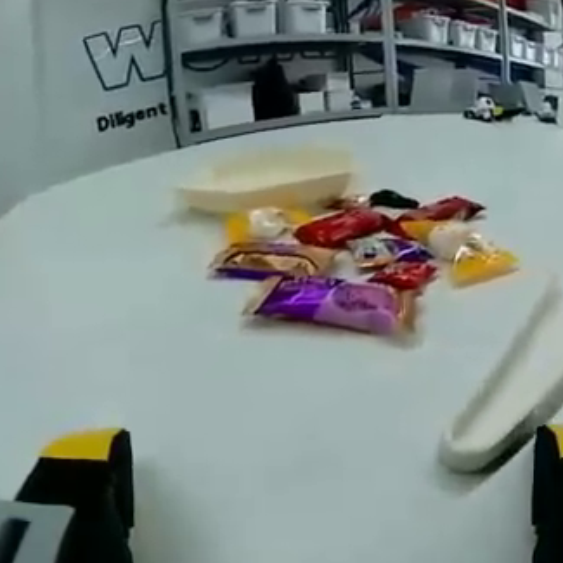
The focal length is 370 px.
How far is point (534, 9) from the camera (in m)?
3.12
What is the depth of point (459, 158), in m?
0.55
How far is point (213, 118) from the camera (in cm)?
206.3
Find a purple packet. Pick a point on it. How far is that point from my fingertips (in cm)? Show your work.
Where the fingertips would meet: at (326, 413), depth ~ 12.4 cm
Purple packet: at (366, 307), depth ~ 17.9 cm
Ahead = object depth - fingertip depth = 17.9 - 12.4 = 5.5 cm
Right of the fingertips ~ 1.9 cm
Down from the fingertips ~ -3.3 cm
Straight-line distance = sqrt(ahead**2 + right**2 + down**2) = sqrt(5.5**2 + 1.9**2 + (-3.3)**2) = 6.7 cm
